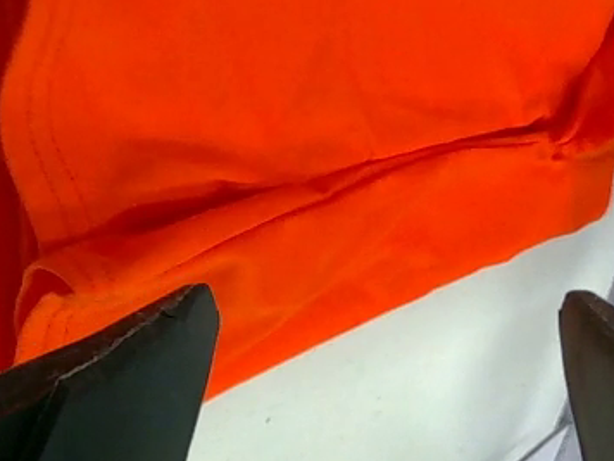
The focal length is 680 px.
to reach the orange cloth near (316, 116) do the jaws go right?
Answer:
nope
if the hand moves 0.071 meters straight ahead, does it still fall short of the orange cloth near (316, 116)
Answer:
yep
